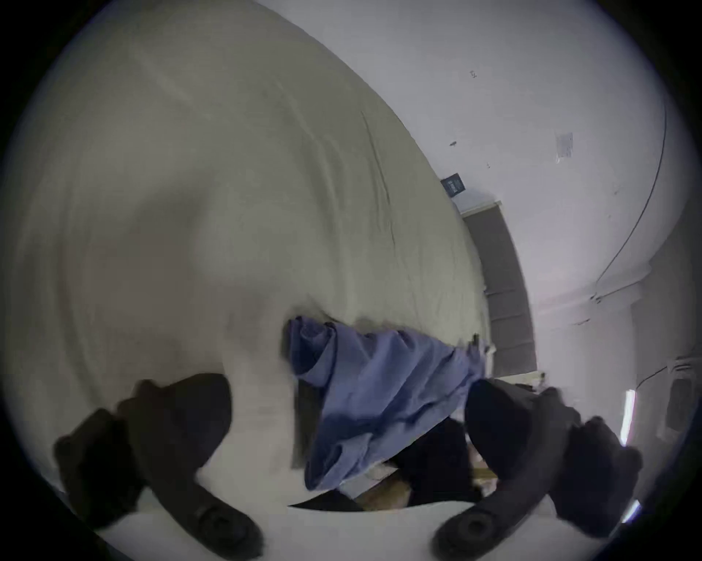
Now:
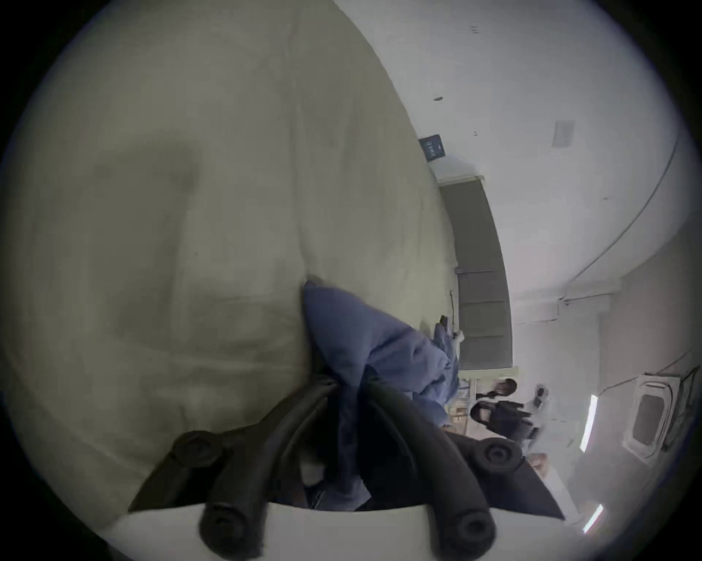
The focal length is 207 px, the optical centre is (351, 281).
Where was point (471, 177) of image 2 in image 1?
[490, 204]
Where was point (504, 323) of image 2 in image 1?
[528, 333]
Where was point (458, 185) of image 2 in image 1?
[479, 213]
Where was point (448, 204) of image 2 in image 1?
[472, 233]
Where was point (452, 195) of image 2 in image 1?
[474, 224]
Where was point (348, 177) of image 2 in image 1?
[423, 281]
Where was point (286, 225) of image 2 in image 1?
[415, 316]
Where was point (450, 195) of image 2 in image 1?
[473, 224]
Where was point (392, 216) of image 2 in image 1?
[439, 285]
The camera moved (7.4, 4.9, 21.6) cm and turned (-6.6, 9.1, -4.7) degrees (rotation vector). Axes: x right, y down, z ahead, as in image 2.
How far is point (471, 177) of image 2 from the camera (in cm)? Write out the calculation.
In image 1: (490, 204)
Lens distortion: too large to triangulate
Depth by eye ≈ 111.4 cm
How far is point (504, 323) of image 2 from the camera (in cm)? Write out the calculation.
In image 1: (528, 333)
Lens distortion: too large to triangulate
Depth by eye ≈ 82.0 cm
